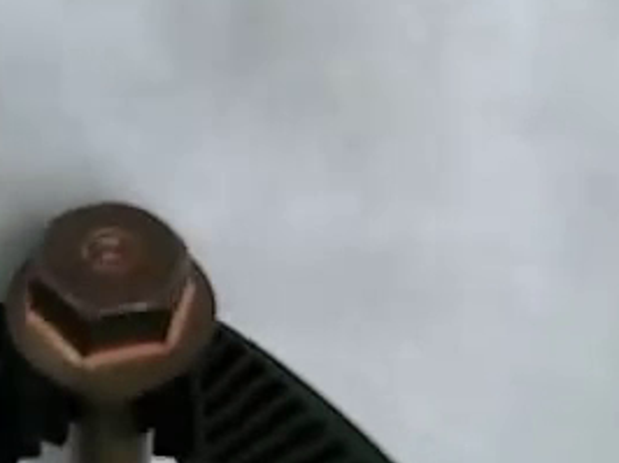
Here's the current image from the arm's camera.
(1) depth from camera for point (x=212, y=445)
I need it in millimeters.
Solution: 104
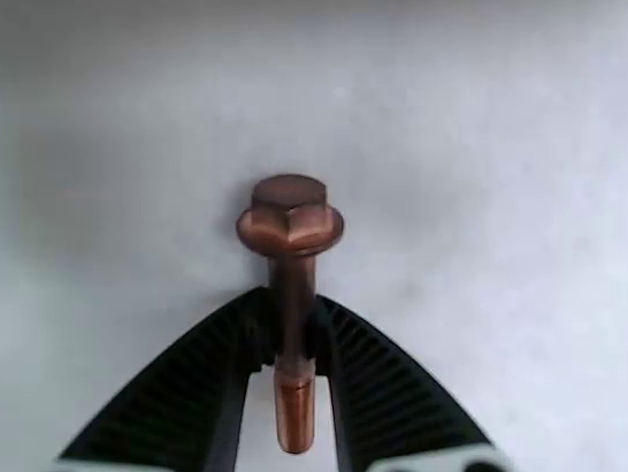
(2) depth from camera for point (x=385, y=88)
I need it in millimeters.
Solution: 100
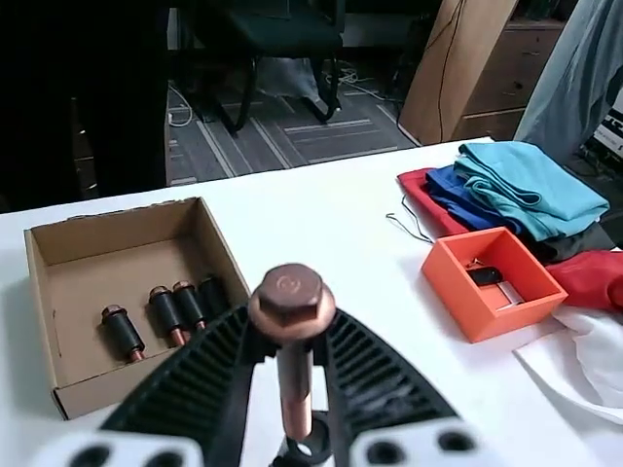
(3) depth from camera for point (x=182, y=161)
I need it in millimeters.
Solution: 1565
